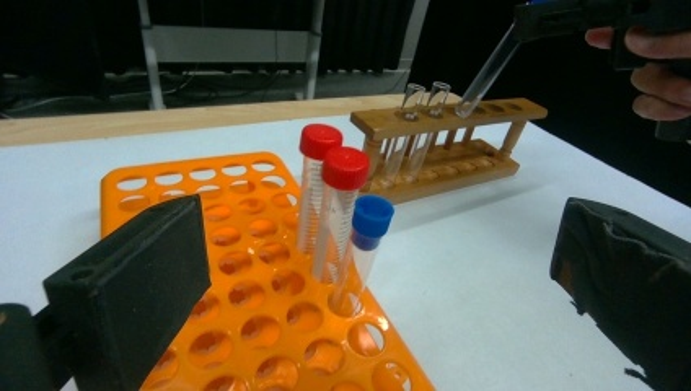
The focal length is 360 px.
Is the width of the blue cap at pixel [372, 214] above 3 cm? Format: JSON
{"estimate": false}
